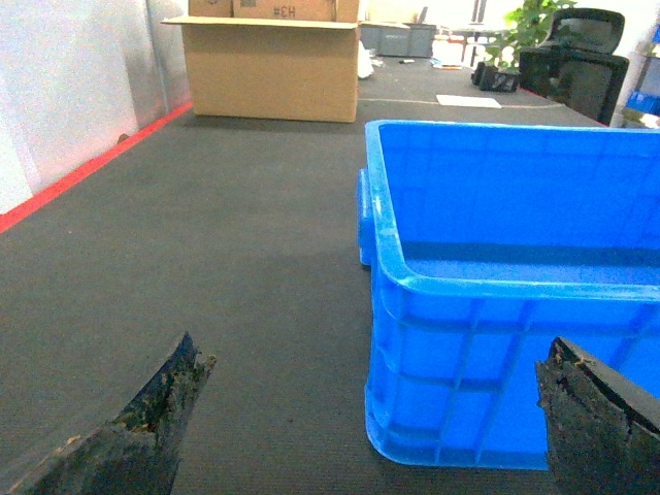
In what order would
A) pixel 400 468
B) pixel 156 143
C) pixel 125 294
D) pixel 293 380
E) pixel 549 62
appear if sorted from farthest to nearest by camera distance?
1. pixel 549 62
2. pixel 156 143
3. pixel 125 294
4. pixel 293 380
5. pixel 400 468

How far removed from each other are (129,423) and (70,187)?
0.809 m

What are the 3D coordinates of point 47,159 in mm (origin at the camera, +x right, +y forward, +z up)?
(-526, 746, 176)

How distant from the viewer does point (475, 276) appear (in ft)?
1.646

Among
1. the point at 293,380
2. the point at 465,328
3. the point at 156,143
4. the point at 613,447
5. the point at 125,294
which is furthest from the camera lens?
the point at 156,143

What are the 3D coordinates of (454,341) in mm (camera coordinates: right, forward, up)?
(65, 235, -48)

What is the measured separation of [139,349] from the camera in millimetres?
397

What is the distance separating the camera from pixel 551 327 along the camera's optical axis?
225 mm

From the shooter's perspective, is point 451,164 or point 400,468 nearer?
point 400,468

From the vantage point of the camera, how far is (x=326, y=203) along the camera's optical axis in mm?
692

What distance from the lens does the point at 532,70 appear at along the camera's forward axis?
68.73 inches

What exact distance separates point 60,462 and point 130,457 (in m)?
0.011

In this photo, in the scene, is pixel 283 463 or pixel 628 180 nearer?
pixel 283 463

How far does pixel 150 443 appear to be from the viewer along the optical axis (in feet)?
0.252

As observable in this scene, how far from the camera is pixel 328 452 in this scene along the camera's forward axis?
312 mm

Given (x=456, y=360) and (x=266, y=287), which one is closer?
(x=456, y=360)

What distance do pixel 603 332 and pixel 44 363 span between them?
1.459 ft

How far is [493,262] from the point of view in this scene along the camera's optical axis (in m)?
0.527

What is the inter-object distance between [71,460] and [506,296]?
0.635 ft

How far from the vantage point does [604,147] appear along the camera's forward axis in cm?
48.5

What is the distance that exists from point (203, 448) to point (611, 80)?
5.929ft

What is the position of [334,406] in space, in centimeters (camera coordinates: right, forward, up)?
(-0.4, 34.5, -12.5)

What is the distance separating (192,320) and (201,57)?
2.853ft
